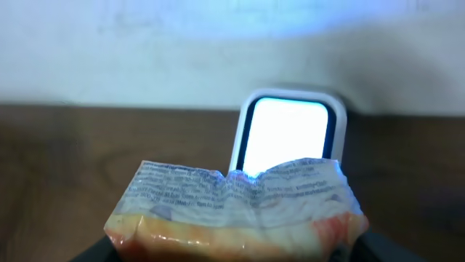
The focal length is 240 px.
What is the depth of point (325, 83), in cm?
21.2
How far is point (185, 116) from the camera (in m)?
0.329
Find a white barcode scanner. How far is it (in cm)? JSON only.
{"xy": [293, 121], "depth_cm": 18.9}
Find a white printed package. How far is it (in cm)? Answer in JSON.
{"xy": [192, 215], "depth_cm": 6.3}
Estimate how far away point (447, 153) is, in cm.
22.1
